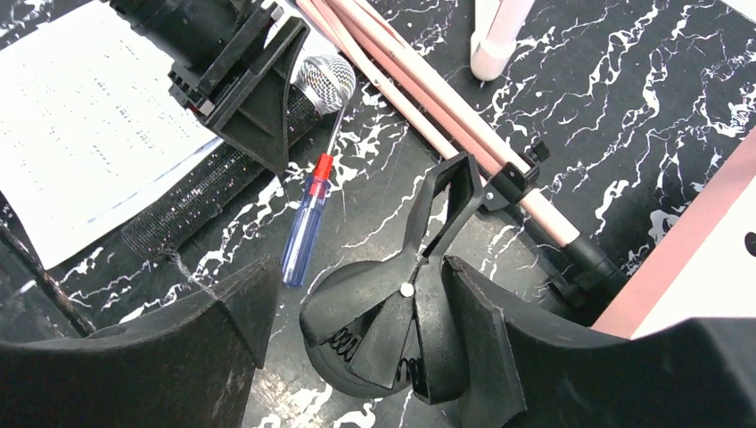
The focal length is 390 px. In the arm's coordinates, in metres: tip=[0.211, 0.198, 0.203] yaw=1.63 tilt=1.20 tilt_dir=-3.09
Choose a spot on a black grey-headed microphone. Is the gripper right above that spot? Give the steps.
Black grey-headed microphone: pixel (164, 226)
Where the gripper would land: (361, 311)
Offset right in the picture ≈ -0.165 m
Offset up in the picture ≈ 0.068 m
Picture right, in the arm's axes = (cos(yaw), sin(yaw)) = (cos(1.63), sin(1.63)) = (-0.059, 0.998)
Picture up, in the arm's axes = (-sin(yaw), cos(yaw)) = (-0.998, -0.059)
Move = offset right · picture right + offset up · picture up = -0.165 · (-0.059, 0.998) + 0.068 · (-0.998, -0.059) = (-0.058, -0.169) m
Target = tip + move = (0.211, 0.198) + (-0.058, -0.169) = (0.153, 0.029) m
Length of the move = √((-0.058)² + (-0.169)²) = 0.179 m
Lined up (within 0.02 m)? 0.179 ≥ 0.02, so no
